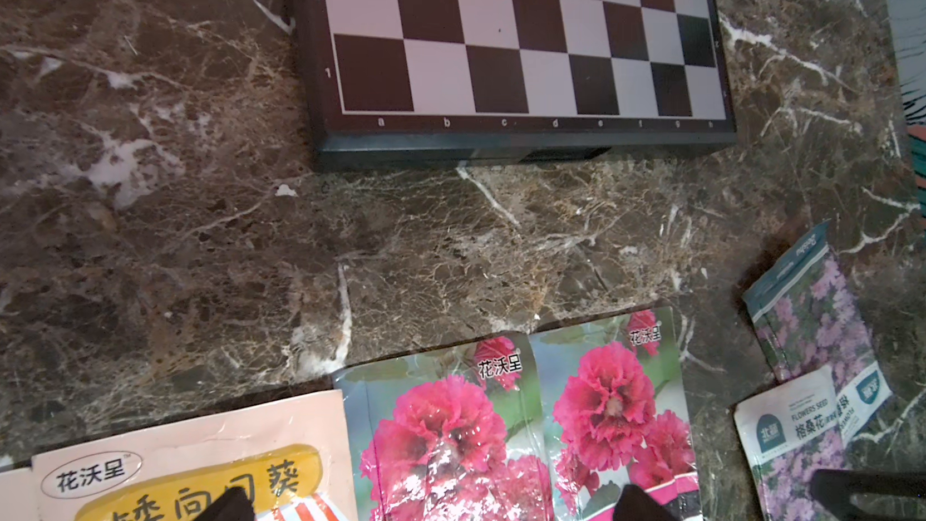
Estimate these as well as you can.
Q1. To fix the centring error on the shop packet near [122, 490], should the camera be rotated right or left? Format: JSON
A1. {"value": "left"}

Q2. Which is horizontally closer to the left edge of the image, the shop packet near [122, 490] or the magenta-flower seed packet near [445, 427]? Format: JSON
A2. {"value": "the shop packet"}

